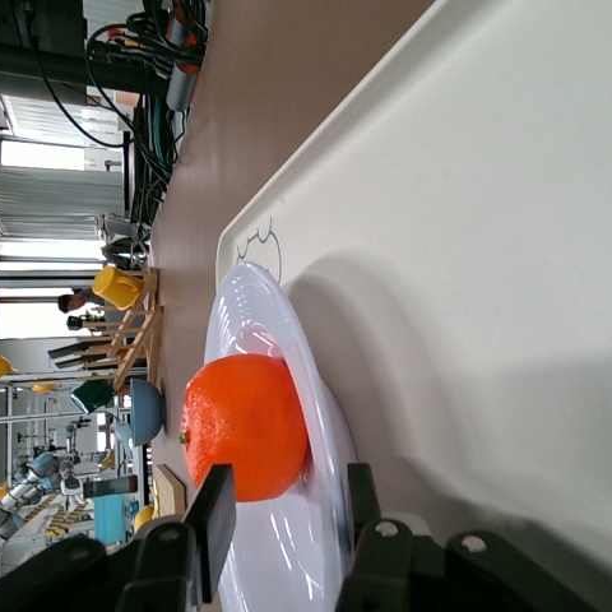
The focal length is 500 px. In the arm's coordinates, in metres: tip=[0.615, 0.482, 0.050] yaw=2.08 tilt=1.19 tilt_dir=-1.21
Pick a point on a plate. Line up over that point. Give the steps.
Plate: pixel (246, 306)
Spot straight below the gripper: (399, 471)
Gap right in the image ≈ -0.093 m
Gap up in the image ≈ 0.063 m
Image right, in the arm's axes = (cos(yaw), sin(yaw)) = (cos(2.08), sin(2.08)) = (-0.487, 0.873)
Image up, in the arm's axes = (-sin(yaw), cos(yaw)) = (-0.873, -0.487)
Move = gap right × image right + gap up × image up = -0.093 × (-0.487, 0.873) + 0.063 × (-0.873, -0.487) = (-0.010, -0.112) m
Goal = tip + move = (0.615, 0.482) + (-0.010, -0.112) = (0.605, 0.370) m
Distance to move = √((-0.010)² + (-0.112)²) = 0.112 m
Lined up already (within 0.02 m)? 0.112 ≥ 0.02, so no
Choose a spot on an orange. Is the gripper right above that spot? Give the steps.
Orange: pixel (246, 421)
Spot straight below the gripper: (399, 471)
Gap right in the image ≈ -0.056 m
Gap up in the image ≈ 0.012 m
Image right, in the arm's axes = (cos(yaw), sin(yaw)) = (cos(2.08), sin(2.08)) = (-0.487, 0.873)
Image up, in the arm's axes = (-sin(yaw), cos(yaw)) = (-0.873, -0.487)
Move = gap right × image right + gap up × image up = -0.056 × (-0.487, 0.873) + 0.012 × (-0.873, -0.487) = (0.017, -0.055) m
Goal = tip + move = (0.615, 0.482) + (0.017, -0.055) = (0.632, 0.427) m
Distance to move = √(0.017² + (-0.055)²) = 0.058 m
Lined up (within 0.02 m)? 0.058 ≥ 0.02, so no
